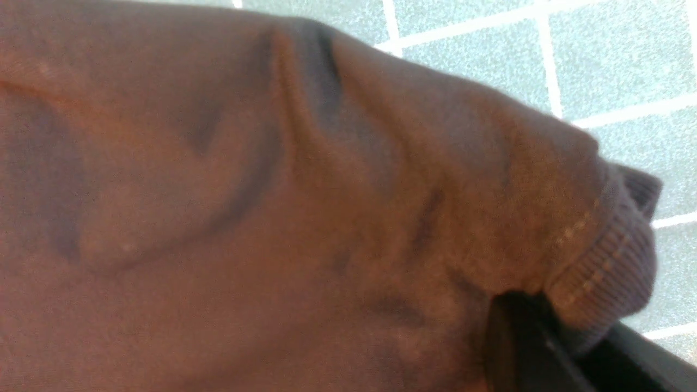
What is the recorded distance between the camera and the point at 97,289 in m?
0.156

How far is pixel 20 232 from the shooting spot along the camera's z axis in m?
0.155

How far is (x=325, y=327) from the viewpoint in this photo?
14.3 cm

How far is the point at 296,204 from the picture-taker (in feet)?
0.470

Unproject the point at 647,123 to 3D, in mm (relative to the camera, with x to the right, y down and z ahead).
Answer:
(100, -28, 171)

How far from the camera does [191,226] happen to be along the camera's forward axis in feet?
0.490

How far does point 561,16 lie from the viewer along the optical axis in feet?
0.543

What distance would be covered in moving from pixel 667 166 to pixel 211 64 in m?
0.157

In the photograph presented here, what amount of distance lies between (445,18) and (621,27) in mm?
58

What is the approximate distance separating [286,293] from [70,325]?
72 mm

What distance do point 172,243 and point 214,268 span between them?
0.59 inches

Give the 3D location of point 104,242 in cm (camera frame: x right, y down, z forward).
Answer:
(-7.9, 1.2, 15.3)

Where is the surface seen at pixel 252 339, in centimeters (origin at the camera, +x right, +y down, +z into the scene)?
(-3.2, 4.1, 14.9)

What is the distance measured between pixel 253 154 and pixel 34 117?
0.233 ft

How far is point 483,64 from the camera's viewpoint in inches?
6.64

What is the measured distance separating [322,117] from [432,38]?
58 millimetres

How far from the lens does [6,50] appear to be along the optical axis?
0.146 m

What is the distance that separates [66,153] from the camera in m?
0.155
